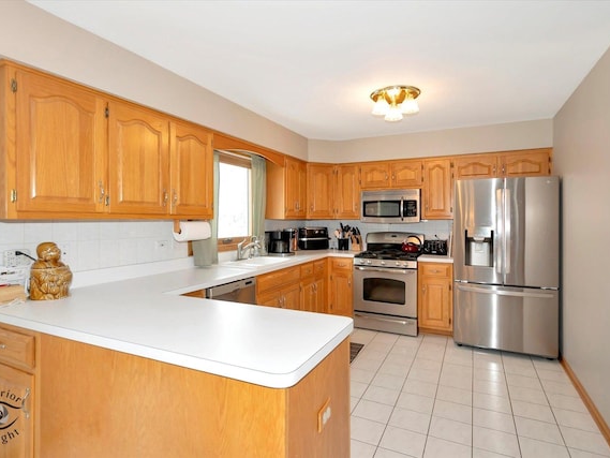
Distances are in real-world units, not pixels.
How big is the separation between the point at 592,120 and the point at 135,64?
9.99 feet

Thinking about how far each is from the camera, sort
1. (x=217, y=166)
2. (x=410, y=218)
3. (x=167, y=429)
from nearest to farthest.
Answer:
(x=167, y=429) < (x=217, y=166) < (x=410, y=218)

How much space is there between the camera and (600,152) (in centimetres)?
228

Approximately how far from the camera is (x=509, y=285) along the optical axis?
3.40 meters

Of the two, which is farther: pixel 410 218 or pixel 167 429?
pixel 410 218

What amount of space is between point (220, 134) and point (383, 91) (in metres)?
1.38

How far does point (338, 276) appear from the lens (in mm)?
4375

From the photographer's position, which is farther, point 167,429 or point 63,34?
point 63,34

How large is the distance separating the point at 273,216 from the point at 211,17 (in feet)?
8.53

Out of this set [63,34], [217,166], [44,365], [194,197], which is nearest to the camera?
[44,365]

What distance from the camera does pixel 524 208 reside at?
3297 millimetres

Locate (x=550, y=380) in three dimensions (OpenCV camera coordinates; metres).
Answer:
(2.02, 1.24, 2.92)

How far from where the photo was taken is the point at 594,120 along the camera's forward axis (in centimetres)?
239

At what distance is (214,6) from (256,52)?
1.59ft

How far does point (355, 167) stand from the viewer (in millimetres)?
4574

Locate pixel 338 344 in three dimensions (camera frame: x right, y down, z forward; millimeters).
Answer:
(123, 430, 1307)

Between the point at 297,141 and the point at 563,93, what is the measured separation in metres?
2.60

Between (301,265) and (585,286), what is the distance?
7.88 feet

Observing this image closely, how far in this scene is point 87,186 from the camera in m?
1.94

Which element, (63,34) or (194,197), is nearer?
(63,34)

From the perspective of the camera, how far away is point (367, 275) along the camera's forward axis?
13.6 feet

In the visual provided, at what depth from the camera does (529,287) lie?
332cm

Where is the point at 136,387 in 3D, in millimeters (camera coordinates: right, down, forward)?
(-601, 566, 1245)
